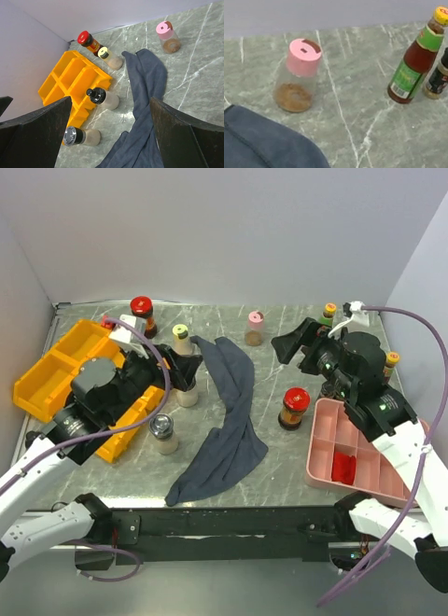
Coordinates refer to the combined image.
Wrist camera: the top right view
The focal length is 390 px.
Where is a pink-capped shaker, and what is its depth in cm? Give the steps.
Position in the image: (295, 77)
Opposite edges: (279, 71), (315, 79)
Size in pixels = √((315 − 279)² + (79 − 71)²) = 37 px
Physical size ≈ 5.7 cm
Depth = focal length × physical size / size in pixels = 390 × 5.7 / 37 = 60.1 cm
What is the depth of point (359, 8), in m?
0.793
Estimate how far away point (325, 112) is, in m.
0.645
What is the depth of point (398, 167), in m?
0.631
